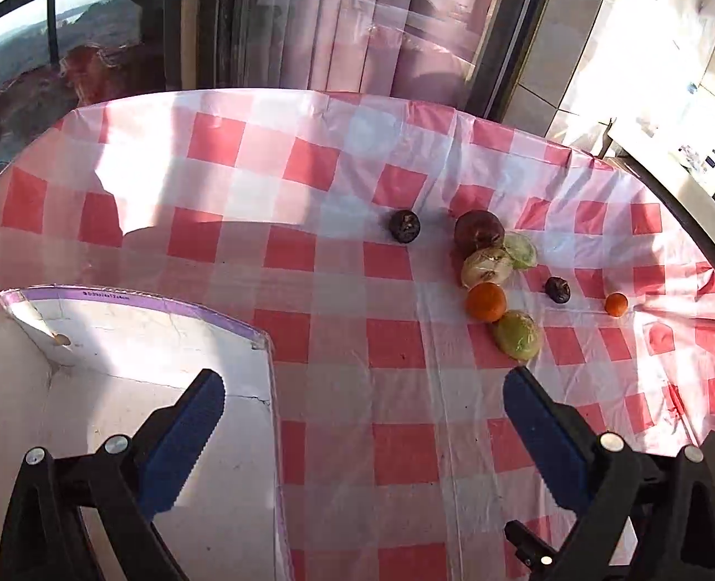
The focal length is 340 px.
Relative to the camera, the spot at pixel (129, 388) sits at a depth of 250 mm.
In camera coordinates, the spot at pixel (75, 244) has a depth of 279 mm.
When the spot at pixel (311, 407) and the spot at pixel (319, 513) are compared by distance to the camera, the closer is the spot at pixel (319, 513).
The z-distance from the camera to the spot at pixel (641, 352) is 387 mm.
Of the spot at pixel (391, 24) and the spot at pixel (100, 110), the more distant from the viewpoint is the spot at pixel (391, 24).
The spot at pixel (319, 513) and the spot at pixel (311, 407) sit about 93 mm from each other.
